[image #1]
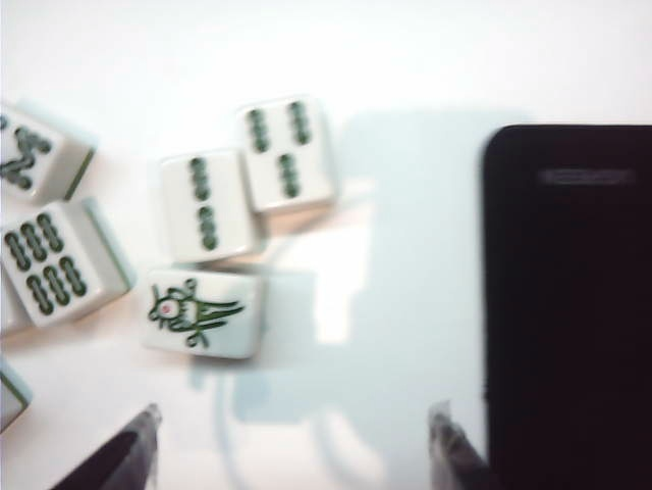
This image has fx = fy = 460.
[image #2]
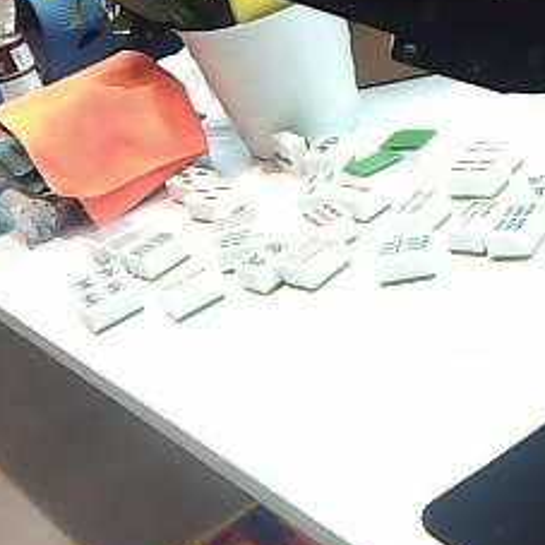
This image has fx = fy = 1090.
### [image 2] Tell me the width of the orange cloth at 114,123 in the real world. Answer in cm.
15.9 centimetres.

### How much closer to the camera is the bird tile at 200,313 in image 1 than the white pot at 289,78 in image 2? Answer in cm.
80.8 centimetres.

